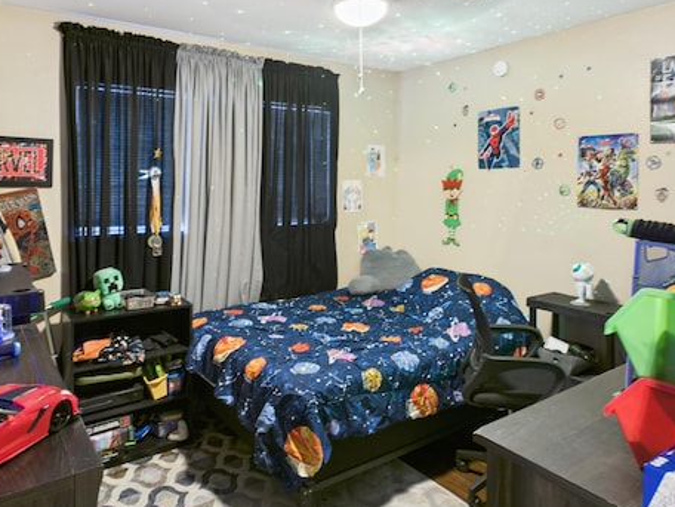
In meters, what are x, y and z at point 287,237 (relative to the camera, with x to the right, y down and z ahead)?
(-0.38, -0.12, 3.98)

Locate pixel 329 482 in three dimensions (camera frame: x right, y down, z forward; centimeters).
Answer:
(-4, 100, 235)

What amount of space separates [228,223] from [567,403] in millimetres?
2712

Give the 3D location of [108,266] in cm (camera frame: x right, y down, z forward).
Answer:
(-143, 8, 323)

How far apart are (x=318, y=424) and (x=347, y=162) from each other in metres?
2.55

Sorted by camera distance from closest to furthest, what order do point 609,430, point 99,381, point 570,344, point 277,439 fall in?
1. point 609,430
2. point 277,439
3. point 99,381
4. point 570,344

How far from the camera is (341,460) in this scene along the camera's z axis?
7.97ft

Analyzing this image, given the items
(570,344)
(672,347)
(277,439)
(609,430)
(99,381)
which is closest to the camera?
(672,347)

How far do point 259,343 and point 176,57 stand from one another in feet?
6.38

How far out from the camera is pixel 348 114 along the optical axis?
4286 millimetres

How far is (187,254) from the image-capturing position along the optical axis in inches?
140

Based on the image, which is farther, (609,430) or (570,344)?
(570,344)

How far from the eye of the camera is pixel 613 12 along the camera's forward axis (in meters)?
3.09

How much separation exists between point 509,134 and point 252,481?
277cm

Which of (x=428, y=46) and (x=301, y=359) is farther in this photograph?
(x=428, y=46)

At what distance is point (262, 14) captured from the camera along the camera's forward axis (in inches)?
119

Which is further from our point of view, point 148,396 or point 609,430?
point 148,396

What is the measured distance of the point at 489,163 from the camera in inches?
152

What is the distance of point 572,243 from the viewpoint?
349cm

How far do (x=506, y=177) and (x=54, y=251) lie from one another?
303 centimetres

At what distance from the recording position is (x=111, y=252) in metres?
3.25

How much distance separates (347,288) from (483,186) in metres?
1.27

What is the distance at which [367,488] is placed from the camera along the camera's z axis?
8.45 ft
